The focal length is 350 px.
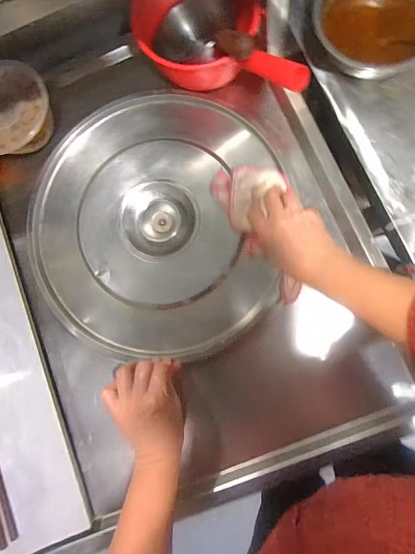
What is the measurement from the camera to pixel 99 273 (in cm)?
53.9

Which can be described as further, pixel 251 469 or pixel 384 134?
pixel 251 469

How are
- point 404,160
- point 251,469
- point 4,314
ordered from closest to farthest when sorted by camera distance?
point 404,160 → point 251,469 → point 4,314

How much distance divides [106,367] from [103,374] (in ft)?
0.033

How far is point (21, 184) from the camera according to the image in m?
0.589

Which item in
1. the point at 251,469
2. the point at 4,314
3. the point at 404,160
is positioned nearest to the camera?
the point at 404,160

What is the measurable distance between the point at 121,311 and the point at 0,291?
0.614 feet

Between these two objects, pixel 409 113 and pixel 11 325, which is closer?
pixel 409 113

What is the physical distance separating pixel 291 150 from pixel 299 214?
13.9cm

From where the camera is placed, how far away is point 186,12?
19.02 inches

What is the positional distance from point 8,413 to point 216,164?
1.535 feet

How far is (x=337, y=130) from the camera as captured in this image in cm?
47.9

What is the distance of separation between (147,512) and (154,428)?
0.260 feet

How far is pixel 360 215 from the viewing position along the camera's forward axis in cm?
47.6

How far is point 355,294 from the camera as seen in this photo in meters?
0.386

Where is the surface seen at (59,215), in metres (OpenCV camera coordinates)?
(-0.229, -0.100, 0.550)

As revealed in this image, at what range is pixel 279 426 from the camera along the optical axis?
0.530 m

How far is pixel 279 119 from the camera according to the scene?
1.662 feet

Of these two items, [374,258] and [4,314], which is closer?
[374,258]

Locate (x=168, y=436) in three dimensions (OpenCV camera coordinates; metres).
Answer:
(-0.045, 0.183, 0.447)

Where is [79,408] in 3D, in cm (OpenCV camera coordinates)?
(-18.5, 18.5, 55.3)

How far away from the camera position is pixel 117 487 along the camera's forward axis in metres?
0.555

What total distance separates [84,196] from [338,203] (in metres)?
0.374
